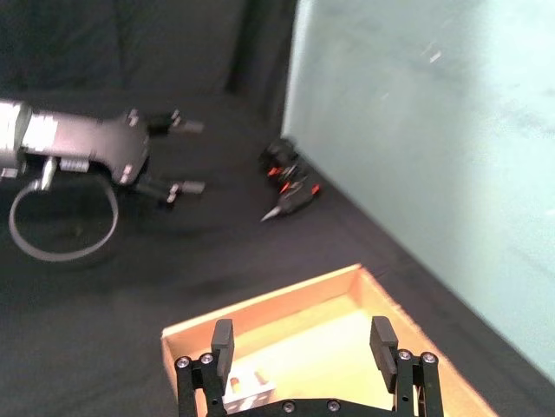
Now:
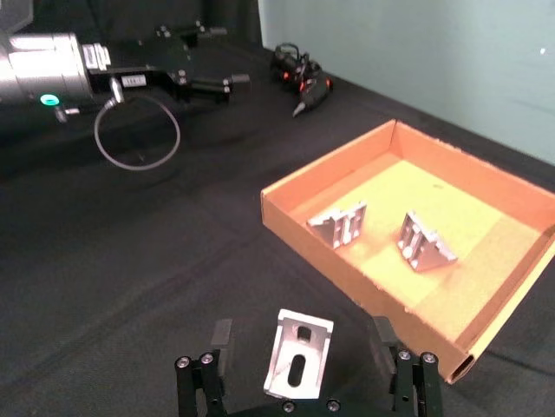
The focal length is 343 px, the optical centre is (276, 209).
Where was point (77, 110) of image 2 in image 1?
[15, 172]
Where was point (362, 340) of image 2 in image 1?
out of view
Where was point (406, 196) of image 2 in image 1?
[343, 363]
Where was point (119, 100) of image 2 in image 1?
[43, 186]
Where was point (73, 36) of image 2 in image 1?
[18, 106]
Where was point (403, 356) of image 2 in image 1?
on the gripper
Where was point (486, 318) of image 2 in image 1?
out of view
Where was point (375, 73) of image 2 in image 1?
[384, 176]
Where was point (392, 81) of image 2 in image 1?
[398, 188]
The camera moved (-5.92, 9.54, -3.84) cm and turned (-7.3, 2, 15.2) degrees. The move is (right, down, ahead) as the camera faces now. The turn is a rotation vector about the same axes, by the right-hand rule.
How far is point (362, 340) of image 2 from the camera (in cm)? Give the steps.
Same point in image 1: out of view, so can't triangulate
Estimated depth ≈ 24.7 cm
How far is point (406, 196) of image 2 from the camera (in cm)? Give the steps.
Same point in image 1: (343, 363)
Lens distortion: small
With the camera's turn undone = (343, 363) rotated by (7.3, -2, -15.2) degrees = (359, 293)
Disparity in y = 293 - 196 = 97 px
Pixels from centre = 293 - 209 = 84 px
Depth = (focal length * move down - pixels from centre * move ahead) / disparity = (343 * 9.54 - 84 * (-3.84)) / 97 = (3272.22 - (-322.56)) / 97 = 3594.78 / 97 = 37.1 cm
